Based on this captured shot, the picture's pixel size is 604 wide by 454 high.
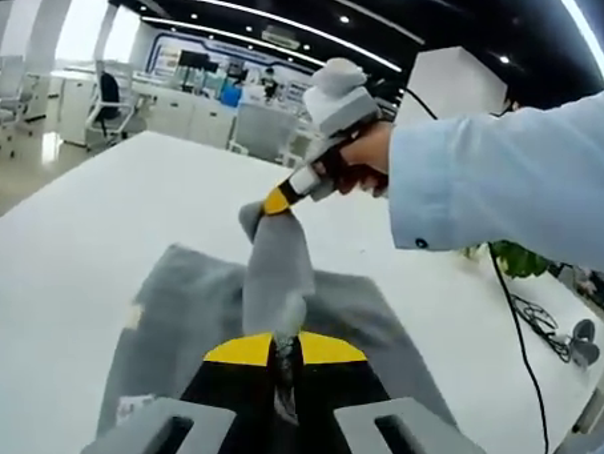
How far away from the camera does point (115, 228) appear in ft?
1.23

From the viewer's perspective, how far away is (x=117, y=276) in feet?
0.97

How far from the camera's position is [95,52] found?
12.142 feet

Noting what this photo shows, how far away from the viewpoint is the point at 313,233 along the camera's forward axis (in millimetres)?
645

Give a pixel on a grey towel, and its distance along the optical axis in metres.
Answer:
(180,326), 0.276 metres

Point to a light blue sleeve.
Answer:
(546, 195)

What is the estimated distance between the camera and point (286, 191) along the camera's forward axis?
1.074 feet

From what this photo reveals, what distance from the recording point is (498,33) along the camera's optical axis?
7.139 feet

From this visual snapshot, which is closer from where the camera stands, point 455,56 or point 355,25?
point 455,56

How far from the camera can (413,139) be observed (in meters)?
0.21

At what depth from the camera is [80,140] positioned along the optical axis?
226.0 cm

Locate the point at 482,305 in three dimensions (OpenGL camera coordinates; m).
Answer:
(0.456, -0.207, -0.592)

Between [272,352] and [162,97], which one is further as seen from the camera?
[162,97]

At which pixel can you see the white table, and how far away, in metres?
(53, 242), 0.278 metres

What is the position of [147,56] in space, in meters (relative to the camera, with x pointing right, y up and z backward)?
(-3.615, 3.898, -4.963)

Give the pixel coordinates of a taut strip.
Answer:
(274,266)

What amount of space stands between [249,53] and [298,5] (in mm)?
1632

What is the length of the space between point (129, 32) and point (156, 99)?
4546 millimetres

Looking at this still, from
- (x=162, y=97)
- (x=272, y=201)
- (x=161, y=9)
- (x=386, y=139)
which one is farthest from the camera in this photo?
(x=161, y=9)

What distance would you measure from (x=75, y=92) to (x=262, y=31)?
4254 millimetres

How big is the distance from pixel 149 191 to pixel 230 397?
1.839ft
